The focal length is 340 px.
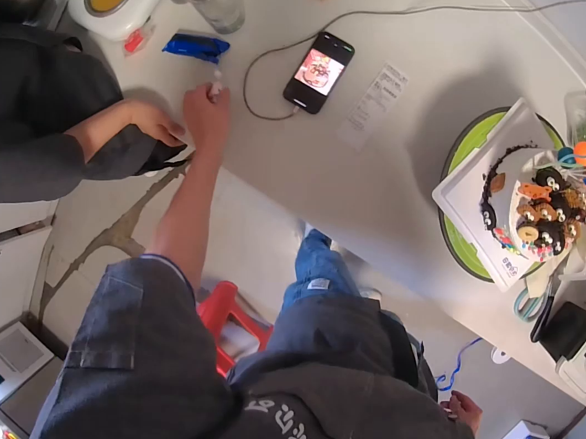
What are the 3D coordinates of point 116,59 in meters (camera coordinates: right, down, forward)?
(-0.360, -0.326, 0.573)

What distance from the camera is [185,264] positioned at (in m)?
0.391

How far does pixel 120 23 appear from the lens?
0.537 meters

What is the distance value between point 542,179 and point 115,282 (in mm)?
522

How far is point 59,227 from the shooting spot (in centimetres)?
149.1

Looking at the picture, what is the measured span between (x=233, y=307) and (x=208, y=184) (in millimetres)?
1022

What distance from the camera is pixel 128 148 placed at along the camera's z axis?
639mm

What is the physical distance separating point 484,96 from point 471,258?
31.8 centimetres

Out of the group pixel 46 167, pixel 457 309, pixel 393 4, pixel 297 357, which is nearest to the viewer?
pixel 297 357

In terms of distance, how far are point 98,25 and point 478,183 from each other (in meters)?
0.769

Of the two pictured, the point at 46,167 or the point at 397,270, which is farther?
the point at 397,270

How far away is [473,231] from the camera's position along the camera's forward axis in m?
0.479

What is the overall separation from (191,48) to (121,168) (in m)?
0.294

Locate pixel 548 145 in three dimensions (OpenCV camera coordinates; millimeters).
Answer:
(429, -117, 439)

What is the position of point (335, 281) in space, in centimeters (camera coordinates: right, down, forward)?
(8.2, 11.9, 64.4)

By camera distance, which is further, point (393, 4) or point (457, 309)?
point (457, 309)

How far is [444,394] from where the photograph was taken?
63.84 inches

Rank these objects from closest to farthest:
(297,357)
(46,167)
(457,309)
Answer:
(297,357)
(46,167)
(457,309)

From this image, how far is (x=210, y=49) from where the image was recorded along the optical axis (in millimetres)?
531

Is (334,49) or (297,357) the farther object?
(334,49)

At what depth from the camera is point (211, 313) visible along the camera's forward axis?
1.265 metres

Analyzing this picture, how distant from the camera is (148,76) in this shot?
1.947 feet

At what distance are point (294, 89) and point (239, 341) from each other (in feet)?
3.993
